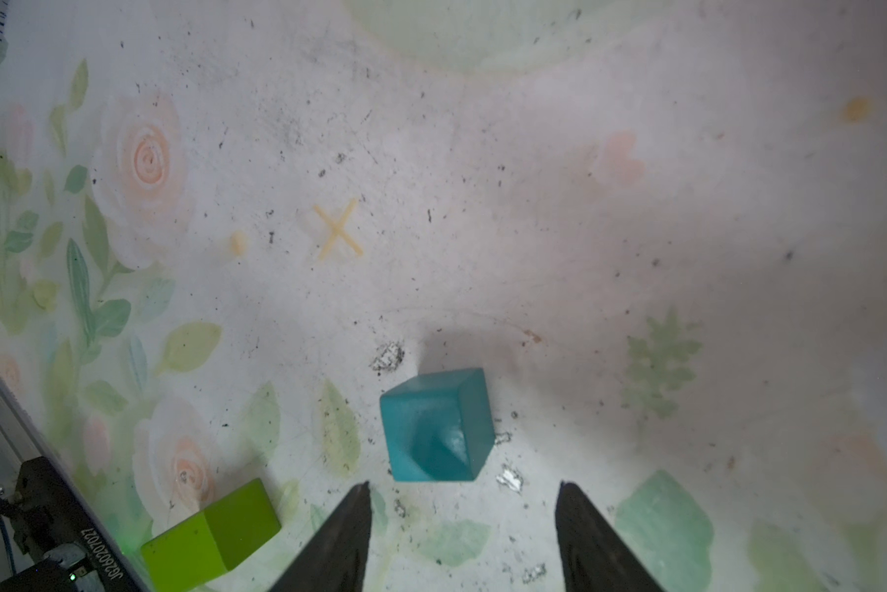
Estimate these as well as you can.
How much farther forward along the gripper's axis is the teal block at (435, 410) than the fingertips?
2.2 cm.
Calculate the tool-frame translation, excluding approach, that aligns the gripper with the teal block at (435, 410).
0.8 cm to the left, 1.3 cm up.
